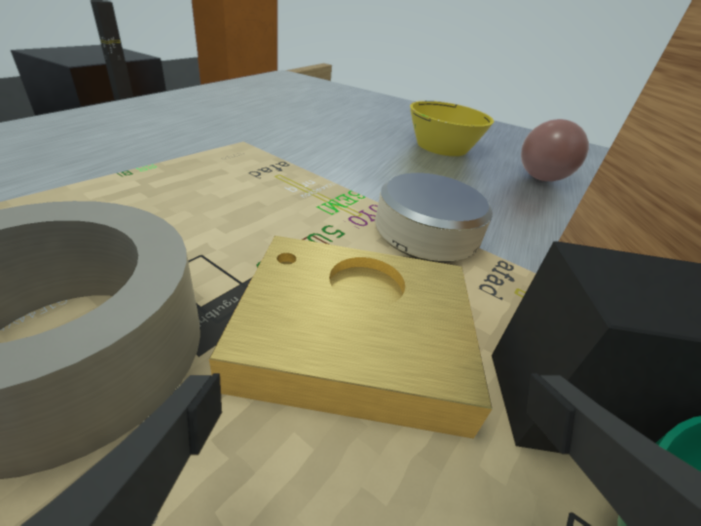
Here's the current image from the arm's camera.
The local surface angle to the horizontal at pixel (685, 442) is 82°.
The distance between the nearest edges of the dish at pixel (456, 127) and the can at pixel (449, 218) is 5.4 inches.
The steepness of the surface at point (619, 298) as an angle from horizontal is 0°.
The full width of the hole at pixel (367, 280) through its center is 1.7 inches.
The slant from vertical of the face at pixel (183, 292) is 0°.
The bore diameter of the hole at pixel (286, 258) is 0.4 inches.
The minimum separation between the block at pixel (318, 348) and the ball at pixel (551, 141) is 9.6 inches.
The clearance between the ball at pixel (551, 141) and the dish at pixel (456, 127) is 1.6 inches.
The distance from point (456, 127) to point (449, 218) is 8.5 inches.
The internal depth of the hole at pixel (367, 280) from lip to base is 0.3 inches.
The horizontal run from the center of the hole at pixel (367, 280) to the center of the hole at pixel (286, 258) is 1.9 inches.
